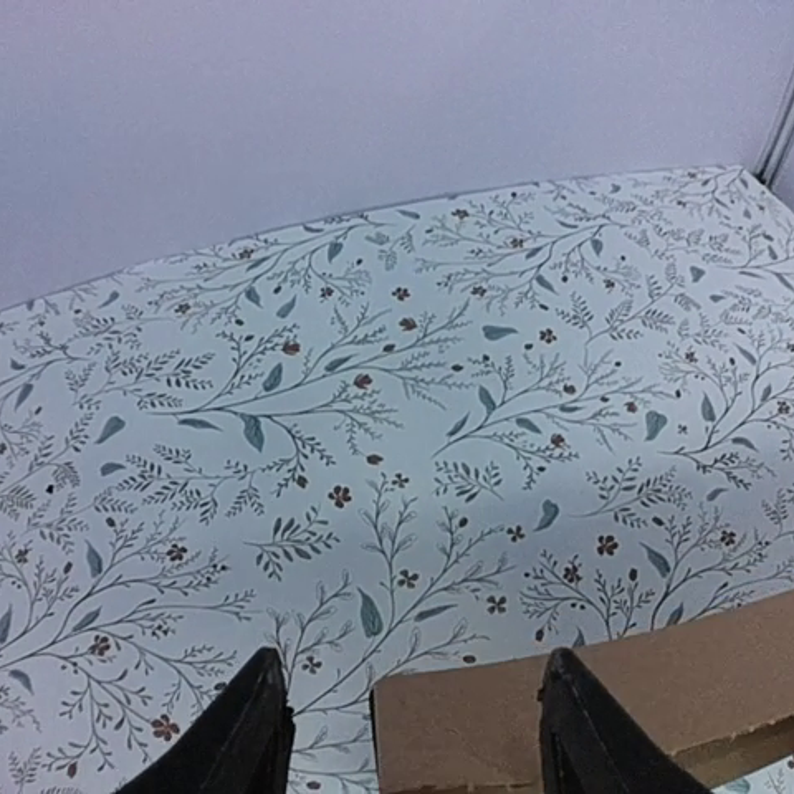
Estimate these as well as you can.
Distance and direction, both horizontal and vertical, from the gripper's aim to the cardboard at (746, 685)? Report lengths in centimeters.

10.0cm right / 5.1cm down

what depth is the cardboard at
Report lengths in centimeters.

13.4cm

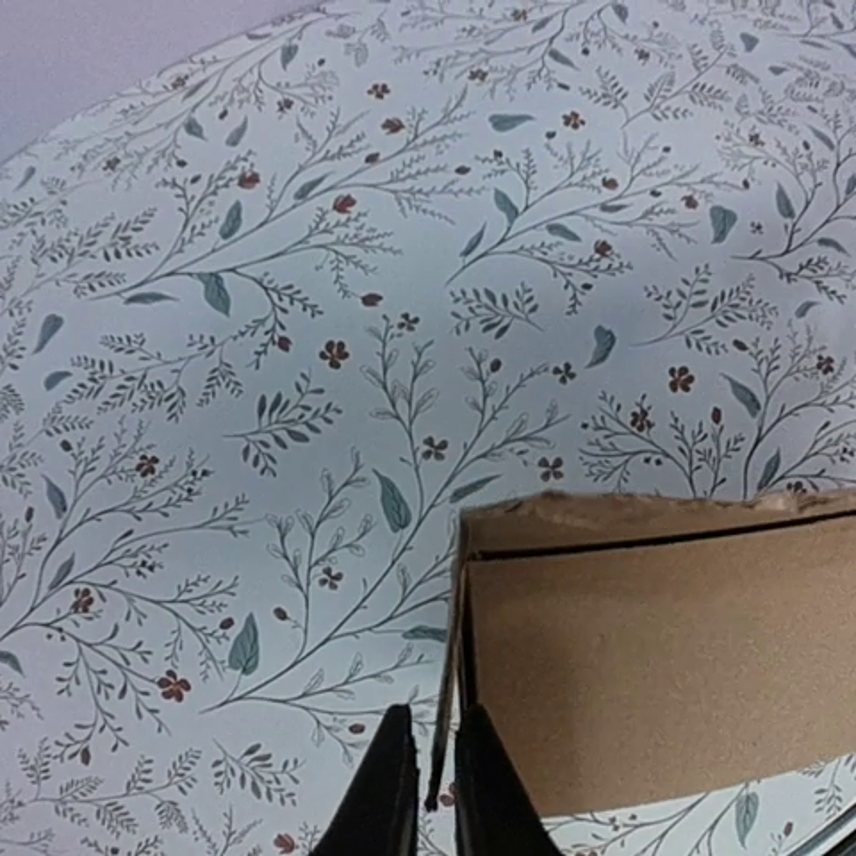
what depth is the cardboard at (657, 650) at
Report lengths in centimeters.

12.0cm

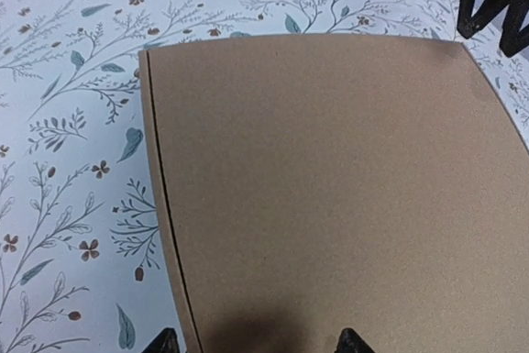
what depth is the cardboard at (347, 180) at
Report lengths in centimeters.

14.0cm

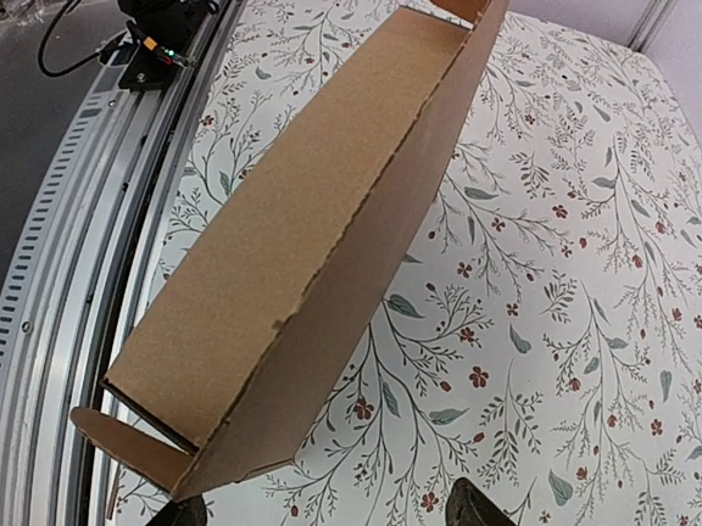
what depth is the cardboard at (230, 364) at
Report lengths in centimeters.

13.6cm

